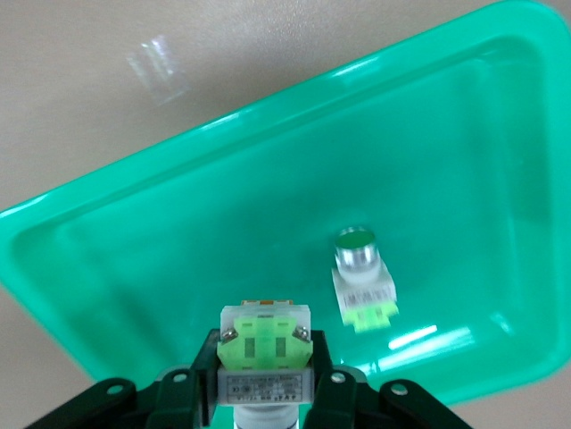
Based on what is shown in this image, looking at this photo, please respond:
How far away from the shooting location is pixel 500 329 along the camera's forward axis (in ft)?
0.915

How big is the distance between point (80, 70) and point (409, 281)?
0.247 meters

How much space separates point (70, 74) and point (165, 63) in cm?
5.2

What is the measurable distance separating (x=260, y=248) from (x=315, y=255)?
0.125 feet

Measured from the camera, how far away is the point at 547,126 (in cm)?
18.1

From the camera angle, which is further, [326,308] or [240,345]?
[326,308]

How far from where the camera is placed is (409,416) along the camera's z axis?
0.096 meters

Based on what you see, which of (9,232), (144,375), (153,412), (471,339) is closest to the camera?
(153,412)

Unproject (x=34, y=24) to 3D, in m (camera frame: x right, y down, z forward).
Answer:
(-0.128, -0.098, 0.174)

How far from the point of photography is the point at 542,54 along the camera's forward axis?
16.4 centimetres

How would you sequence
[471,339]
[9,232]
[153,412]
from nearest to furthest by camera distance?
1. [153,412]
2. [9,232]
3. [471,339]

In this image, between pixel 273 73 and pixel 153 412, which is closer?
pixel 153 412

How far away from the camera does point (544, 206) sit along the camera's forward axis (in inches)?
8.10

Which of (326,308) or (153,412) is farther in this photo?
(326,308)

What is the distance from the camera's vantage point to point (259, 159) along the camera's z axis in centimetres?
20.7

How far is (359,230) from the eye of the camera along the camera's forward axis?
0.762ft

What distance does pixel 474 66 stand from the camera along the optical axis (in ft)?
0.611

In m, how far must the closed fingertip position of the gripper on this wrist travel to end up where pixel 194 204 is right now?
0.102

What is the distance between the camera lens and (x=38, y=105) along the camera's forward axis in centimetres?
19.1

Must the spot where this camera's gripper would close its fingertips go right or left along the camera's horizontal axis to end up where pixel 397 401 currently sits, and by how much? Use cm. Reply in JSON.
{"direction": "right", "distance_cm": 4.3}

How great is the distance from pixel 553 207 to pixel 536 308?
9.3cm

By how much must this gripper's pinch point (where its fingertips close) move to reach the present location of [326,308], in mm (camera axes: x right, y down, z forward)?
(40, 7, 100)

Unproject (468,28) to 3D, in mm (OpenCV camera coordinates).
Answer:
(83, -88, 158)

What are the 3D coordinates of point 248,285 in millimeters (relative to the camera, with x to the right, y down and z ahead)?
(-29, 48, 250)

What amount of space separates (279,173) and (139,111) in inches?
3.44

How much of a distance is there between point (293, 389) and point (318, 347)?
0.019 meters

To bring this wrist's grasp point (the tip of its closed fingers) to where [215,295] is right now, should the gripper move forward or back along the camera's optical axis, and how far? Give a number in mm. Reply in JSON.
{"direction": "forward", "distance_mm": 89}
